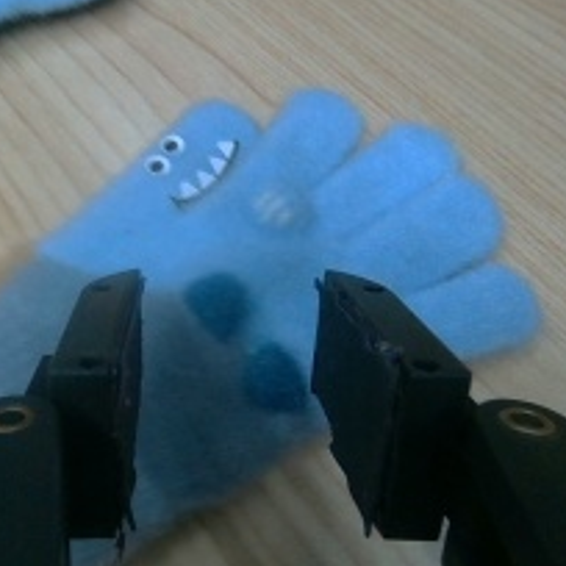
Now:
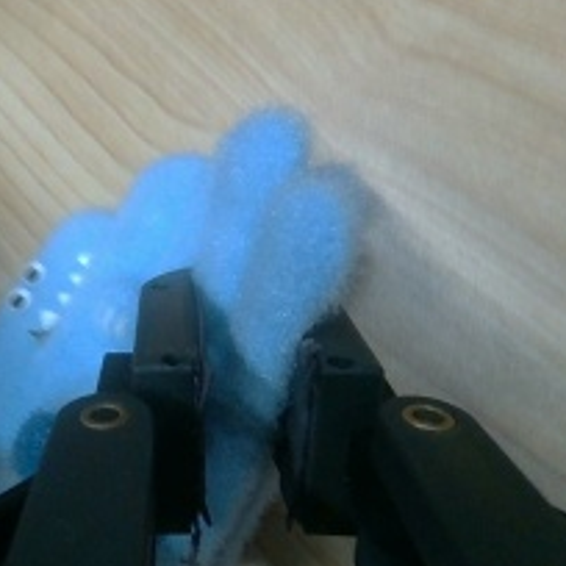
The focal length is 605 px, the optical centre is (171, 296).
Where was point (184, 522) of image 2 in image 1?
on the gripper
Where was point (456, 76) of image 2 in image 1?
out of view
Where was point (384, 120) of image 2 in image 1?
out of view
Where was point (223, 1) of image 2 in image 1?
out of view
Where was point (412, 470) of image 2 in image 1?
on the gripper
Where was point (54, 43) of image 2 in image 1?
out of view
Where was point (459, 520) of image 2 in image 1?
on the gripper
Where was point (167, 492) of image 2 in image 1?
on the gripper
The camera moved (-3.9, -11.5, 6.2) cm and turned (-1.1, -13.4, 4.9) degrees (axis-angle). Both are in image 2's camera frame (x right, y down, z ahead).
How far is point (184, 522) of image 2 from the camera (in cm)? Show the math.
Same point in image 1: it moves with the camera, so can't triangulate
Depth by eye ≈ 7.6 cm
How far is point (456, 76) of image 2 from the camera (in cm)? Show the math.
Same point in image 1: out of view, so can't triangulate
Depth by eye ≈ 13.9 cm
